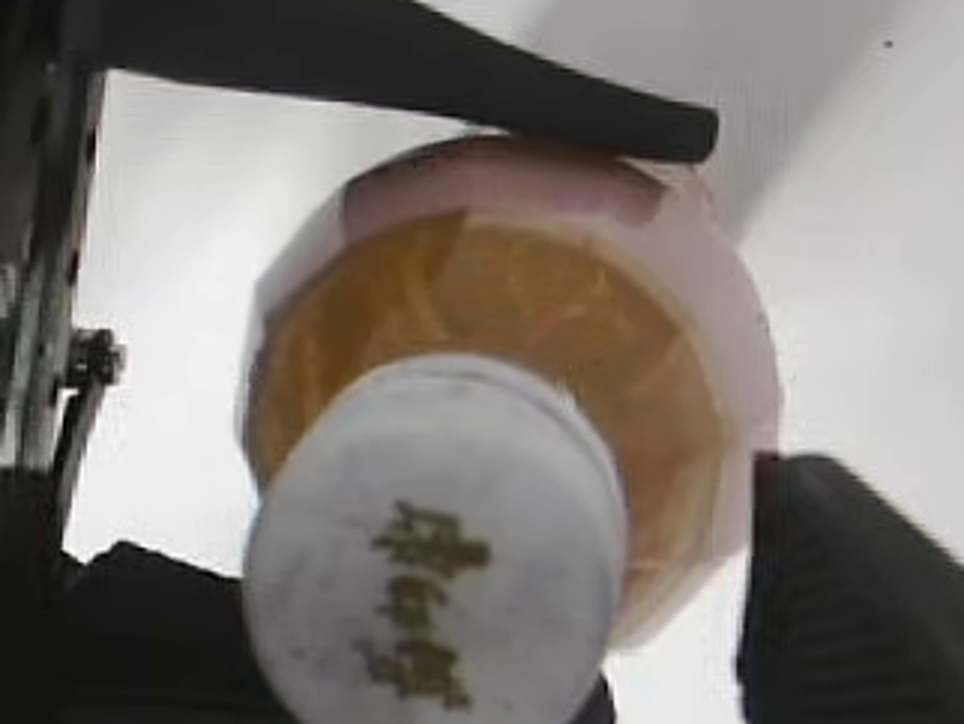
Operator: Measure the gap from the fingertips to the cap @ x=435, y=563.
Robot: 1.1 cm.
